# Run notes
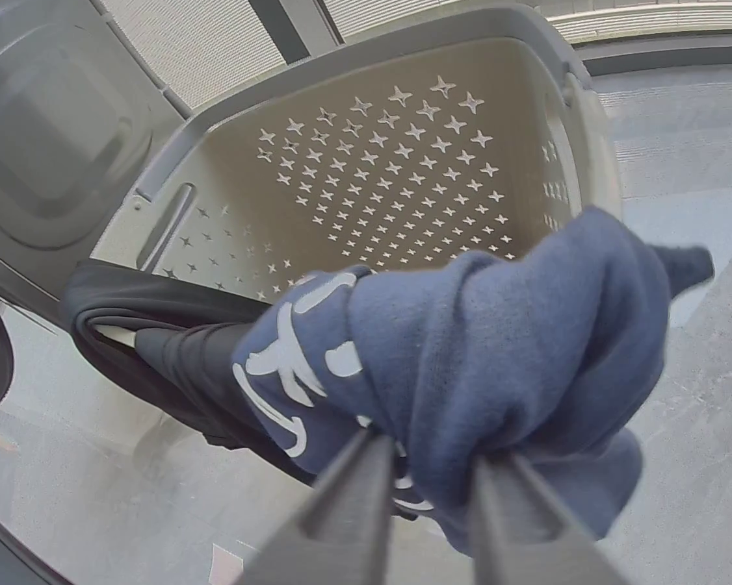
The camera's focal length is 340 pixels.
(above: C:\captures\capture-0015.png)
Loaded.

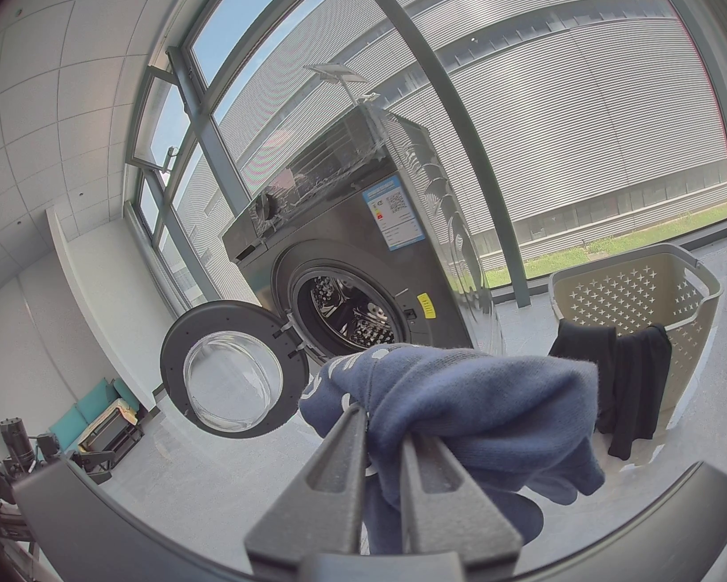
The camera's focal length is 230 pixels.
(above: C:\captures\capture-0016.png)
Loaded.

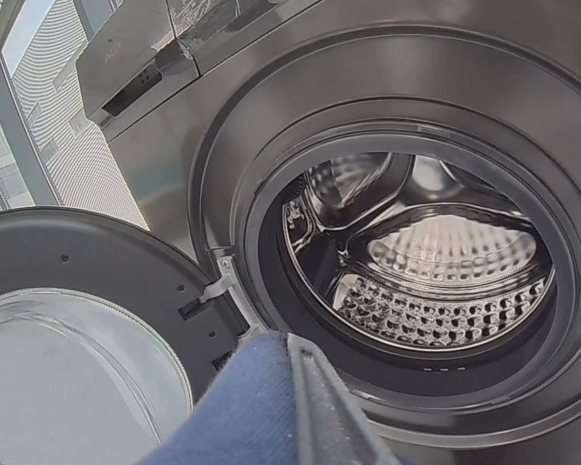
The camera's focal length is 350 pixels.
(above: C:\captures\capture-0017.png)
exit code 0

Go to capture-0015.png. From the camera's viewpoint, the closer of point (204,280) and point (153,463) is point (204,280).
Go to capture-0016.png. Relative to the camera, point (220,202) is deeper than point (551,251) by 88.4 cm.
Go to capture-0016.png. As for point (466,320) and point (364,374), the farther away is point (466,320).
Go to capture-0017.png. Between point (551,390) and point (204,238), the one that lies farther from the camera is point (204,238).
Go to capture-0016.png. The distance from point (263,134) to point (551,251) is 183.6 cm.
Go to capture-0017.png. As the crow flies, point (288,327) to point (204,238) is 14.5 cm.
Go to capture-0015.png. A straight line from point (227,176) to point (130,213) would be 12.0 cm long.
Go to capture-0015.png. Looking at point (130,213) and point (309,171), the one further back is point (309,171).
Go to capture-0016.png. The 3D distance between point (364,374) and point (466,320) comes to 37.1 cm.
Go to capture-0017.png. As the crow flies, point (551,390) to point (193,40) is 46.3 cm.
